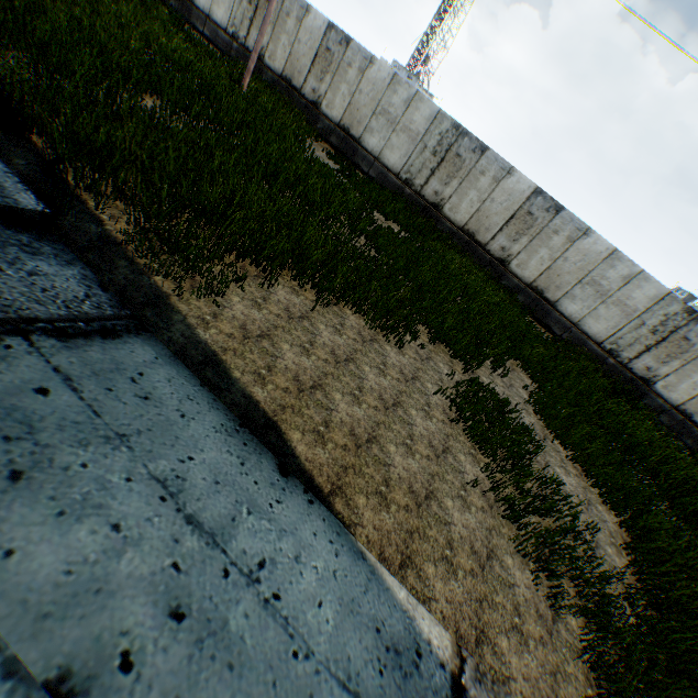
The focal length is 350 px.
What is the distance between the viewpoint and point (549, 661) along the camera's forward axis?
12.3 feet

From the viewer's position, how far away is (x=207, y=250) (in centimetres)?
506

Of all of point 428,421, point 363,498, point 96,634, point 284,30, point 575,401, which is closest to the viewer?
point 96,634

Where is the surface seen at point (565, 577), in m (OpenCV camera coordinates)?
(2.97, 3.13, 4.82)

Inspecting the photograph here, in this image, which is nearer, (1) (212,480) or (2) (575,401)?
(1) (212,480)

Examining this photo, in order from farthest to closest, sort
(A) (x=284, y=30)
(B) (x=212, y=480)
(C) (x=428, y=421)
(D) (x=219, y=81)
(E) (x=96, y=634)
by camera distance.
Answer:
1. (A) (x=284, y=30)
2. (D) (x=219, y=81)
3. (C) (x=428, y=421)
4. (B) (x=212, y=480)
5. (E) (x=96, y=634)

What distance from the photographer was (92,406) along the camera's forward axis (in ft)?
8.68

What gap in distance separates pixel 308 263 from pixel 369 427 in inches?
123

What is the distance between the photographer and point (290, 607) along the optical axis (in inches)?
97.5

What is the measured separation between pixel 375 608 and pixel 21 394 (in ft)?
10.3

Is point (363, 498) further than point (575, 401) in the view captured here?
No

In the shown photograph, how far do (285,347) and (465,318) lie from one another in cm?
561

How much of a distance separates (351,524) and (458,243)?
46.5 feet

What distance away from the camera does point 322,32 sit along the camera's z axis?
1492 centimetres

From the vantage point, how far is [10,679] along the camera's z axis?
4.72ft

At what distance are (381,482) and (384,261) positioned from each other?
584 centimetres

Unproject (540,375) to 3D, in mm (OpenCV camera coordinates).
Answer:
(5275, 728, 9687)

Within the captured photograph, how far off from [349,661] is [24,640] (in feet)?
6.30

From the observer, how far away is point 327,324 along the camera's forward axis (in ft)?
19.2

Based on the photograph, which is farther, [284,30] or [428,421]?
[284,30]

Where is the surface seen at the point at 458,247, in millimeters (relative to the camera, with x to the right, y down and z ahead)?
(4677, -4298, 14938)

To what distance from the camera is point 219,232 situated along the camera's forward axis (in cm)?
546

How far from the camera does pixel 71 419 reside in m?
2.45
